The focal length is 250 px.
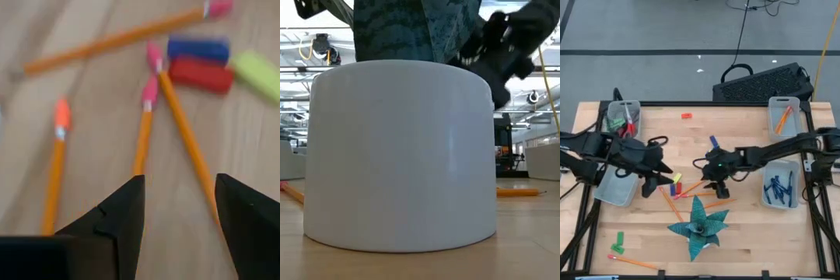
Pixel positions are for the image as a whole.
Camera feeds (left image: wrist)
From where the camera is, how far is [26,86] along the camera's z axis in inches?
8.15

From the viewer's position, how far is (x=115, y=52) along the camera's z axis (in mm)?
211

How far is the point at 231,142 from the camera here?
0.547 ft

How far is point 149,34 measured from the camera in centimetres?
21.3

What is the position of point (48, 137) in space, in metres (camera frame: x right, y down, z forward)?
(-0.065, -0.001, 0.185)

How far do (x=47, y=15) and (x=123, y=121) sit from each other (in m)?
0.138

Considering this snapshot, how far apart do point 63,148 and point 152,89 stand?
76 mm

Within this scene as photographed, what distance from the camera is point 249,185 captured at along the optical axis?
0.154 m

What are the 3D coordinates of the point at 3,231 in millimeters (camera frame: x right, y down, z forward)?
(-85, 57, 161)

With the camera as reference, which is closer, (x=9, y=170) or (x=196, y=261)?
(x=196, y=261)

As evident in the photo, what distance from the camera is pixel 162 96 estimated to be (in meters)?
0.188

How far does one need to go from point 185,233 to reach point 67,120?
111 millimetres

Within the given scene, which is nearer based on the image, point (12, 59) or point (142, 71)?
point (142, 71)

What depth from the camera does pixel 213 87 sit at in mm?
181

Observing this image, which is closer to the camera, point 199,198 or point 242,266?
point 242,266

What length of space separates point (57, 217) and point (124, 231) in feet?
0.356

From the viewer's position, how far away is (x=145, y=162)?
16.9 cm
